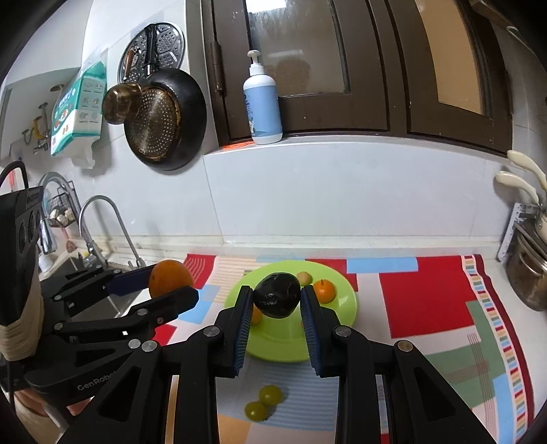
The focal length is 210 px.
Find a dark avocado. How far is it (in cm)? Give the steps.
Position in the image: (277, 295)
Opposite edges: (261, 312), (296, 277)
Size in the image = sqrt((296 - 261)^2 + (312 - 277)^2) = 49 px
True size ≈ 2.7 cm
Distance from the camera = focal length * true size / size in the image = 210 * 2.7 / 49 = 11.6 cm
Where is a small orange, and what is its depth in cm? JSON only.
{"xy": [324, 290], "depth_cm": 32.4}
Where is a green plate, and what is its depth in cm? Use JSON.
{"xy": [284, 348], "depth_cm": 26.4}
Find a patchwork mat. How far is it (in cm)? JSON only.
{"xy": [421, 297], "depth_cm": 30.3}
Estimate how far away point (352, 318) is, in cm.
28.3
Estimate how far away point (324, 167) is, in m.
0.347
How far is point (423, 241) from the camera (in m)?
0.366
